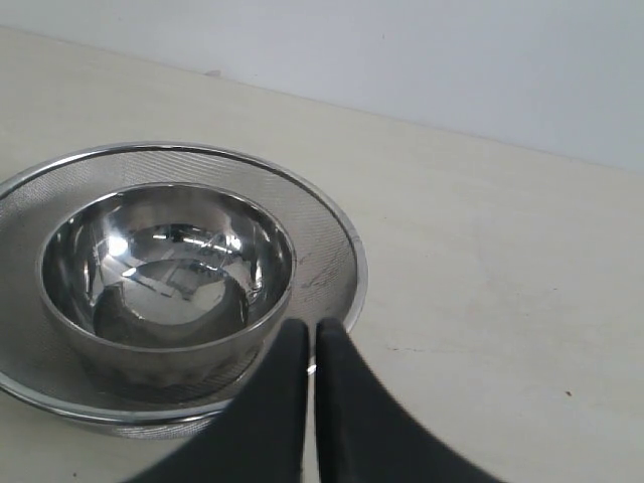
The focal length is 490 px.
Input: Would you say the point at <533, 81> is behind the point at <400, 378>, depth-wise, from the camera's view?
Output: Yes
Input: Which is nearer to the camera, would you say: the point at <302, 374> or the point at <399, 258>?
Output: point at <302, 374>
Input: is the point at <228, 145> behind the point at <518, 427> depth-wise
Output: Yes
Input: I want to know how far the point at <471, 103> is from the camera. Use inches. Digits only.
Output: 24.7
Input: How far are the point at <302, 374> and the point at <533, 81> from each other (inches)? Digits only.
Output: 23.7
